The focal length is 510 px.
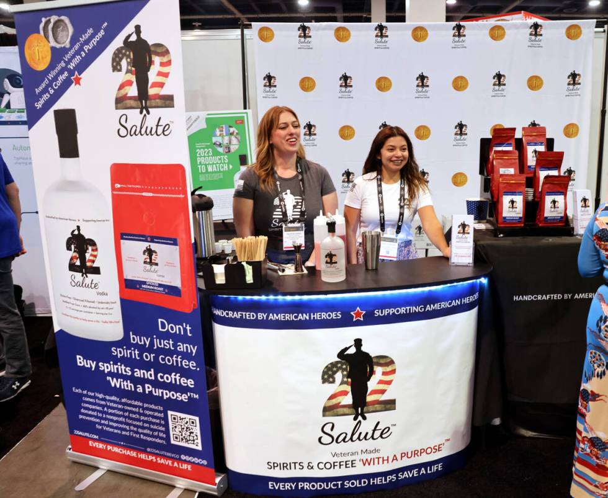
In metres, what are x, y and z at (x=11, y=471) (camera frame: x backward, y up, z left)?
(-2.37, -1.03, 1.36)

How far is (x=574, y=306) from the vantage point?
2.29 m

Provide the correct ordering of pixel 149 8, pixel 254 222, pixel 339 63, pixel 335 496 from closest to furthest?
pixel 149 8
pixel 335 496
pixel 254 222
pixel 339 63

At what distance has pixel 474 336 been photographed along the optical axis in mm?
2156

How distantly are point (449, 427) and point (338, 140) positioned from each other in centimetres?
275

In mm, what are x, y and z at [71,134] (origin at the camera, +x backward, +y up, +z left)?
(-1971, 442, 903)

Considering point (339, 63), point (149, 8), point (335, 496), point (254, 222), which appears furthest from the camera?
point (339, 63)

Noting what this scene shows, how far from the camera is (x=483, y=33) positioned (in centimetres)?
416

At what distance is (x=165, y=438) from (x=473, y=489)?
1.31 metres

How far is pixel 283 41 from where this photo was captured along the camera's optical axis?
4117mm

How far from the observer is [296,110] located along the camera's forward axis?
425 centimetres

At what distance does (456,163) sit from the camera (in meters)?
4.38

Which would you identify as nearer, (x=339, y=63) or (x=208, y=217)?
(x=208, y=217)

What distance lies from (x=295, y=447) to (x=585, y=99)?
3.90 metres

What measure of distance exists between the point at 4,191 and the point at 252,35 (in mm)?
2358

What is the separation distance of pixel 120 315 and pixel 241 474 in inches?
32.3

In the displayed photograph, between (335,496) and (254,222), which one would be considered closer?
(335,496)

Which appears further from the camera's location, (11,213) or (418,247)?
(418,247)

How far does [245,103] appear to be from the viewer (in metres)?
4.33

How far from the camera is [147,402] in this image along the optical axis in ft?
6.97

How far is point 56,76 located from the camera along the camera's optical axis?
1956 millimetres

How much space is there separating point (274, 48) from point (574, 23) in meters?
2.48

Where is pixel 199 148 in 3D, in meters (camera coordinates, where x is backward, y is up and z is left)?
(-4.30, 0.85, 0.88)
